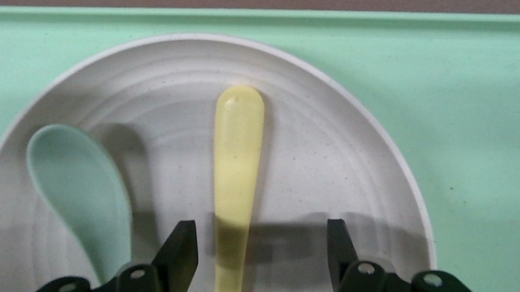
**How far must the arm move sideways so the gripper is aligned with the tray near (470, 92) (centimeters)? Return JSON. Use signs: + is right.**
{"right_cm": 9.5}

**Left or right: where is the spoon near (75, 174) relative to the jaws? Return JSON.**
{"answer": "left"}

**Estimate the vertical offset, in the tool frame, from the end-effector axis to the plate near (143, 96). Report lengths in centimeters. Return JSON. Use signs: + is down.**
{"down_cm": -6.5}

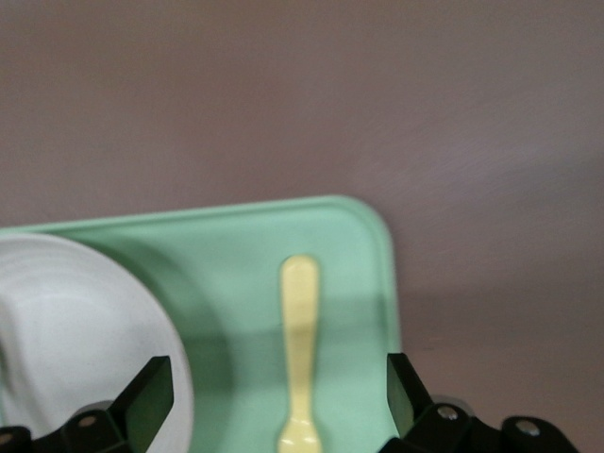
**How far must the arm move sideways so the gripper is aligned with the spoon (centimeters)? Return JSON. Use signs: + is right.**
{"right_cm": 0.8}

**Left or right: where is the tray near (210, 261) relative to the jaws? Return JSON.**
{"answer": "left"}

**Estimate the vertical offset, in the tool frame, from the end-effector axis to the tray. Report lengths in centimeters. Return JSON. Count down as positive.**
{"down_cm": -3.0}

